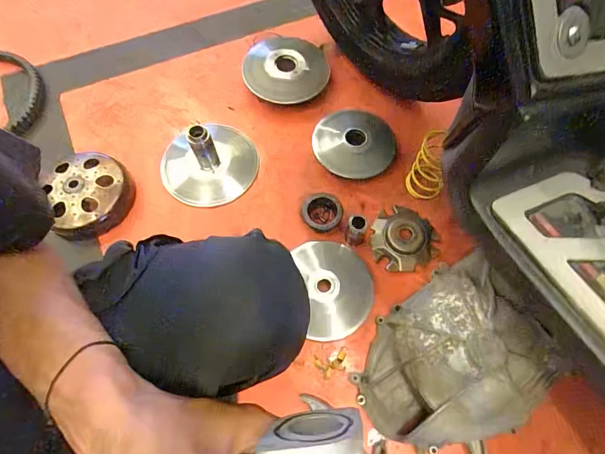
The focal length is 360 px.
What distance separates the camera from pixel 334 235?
0.632 meters

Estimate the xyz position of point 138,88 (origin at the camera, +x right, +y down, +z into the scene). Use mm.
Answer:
(-363, -310, 821)

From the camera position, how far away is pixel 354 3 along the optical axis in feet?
2.267

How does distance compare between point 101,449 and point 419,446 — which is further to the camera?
point 419,446

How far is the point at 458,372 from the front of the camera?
0.470m

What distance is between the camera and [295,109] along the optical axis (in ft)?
2.429

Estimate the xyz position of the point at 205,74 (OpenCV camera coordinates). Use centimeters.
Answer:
(-21.7, -34.7, 82.2)

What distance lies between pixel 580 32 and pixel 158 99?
78.9 cm

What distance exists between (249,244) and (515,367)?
42.0 cm

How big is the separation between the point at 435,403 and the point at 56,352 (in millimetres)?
433

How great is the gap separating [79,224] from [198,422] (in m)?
0.554

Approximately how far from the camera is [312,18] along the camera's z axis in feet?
2.784

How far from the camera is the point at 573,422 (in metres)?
0.503

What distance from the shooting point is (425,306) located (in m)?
0.533

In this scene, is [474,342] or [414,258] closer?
[474,342]

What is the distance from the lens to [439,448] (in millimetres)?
503

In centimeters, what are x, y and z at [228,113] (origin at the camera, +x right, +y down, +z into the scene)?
(-15.5, -24.2, 77.3)

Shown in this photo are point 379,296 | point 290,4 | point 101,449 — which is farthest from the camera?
point 290,4

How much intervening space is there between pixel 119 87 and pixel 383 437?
86.0cm

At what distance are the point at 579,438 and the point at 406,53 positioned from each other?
70.3cm

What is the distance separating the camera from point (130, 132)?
746 millimetres

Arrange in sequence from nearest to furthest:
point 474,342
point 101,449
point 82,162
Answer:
point 101,449, point 474,342, point 82,162

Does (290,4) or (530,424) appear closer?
(530,424)
